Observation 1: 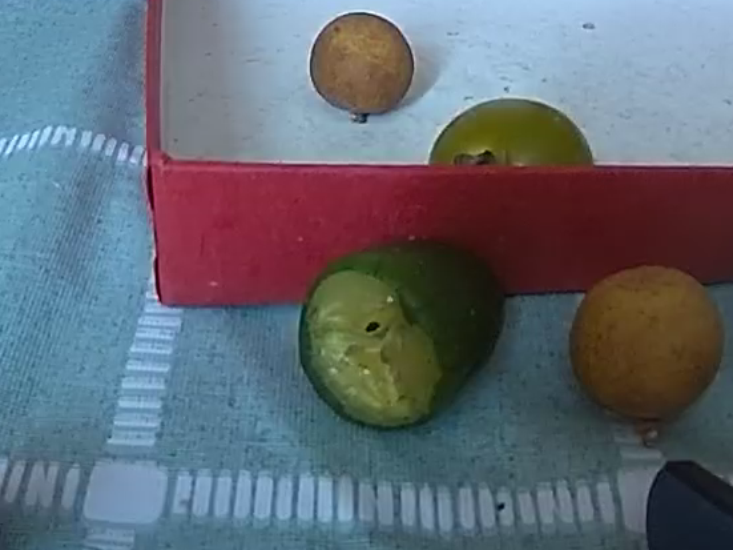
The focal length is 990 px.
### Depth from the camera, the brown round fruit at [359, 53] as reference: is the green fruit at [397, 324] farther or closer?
closer

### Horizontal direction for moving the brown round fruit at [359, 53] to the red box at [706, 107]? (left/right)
right

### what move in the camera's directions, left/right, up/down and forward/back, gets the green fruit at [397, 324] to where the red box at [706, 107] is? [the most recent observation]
right: 10 cm / up: 5 cm / forward: 12 cm

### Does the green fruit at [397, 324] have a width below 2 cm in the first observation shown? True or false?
false

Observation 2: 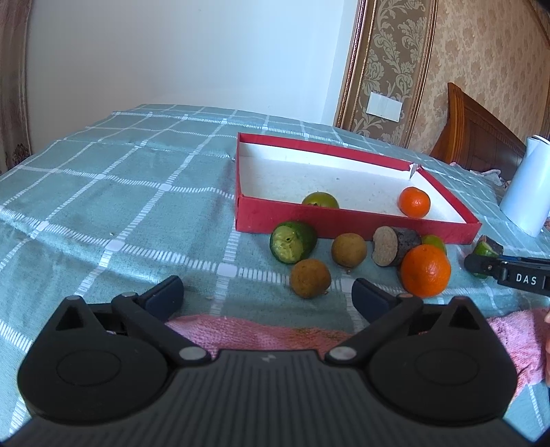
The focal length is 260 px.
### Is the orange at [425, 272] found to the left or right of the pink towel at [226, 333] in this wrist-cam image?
right

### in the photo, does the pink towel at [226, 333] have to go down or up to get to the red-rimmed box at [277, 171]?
up

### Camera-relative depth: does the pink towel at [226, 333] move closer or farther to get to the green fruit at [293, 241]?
farther

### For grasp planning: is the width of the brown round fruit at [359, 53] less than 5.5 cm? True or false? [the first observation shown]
true

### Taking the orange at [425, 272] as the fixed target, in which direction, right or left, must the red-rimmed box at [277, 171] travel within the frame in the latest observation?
right

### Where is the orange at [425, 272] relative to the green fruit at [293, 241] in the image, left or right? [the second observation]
right

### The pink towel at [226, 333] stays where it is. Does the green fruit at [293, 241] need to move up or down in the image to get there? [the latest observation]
down

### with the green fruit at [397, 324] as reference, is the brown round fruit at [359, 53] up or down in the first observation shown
up

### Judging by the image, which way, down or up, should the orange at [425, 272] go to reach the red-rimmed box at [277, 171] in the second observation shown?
up

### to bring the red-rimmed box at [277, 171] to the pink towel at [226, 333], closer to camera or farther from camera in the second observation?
closer

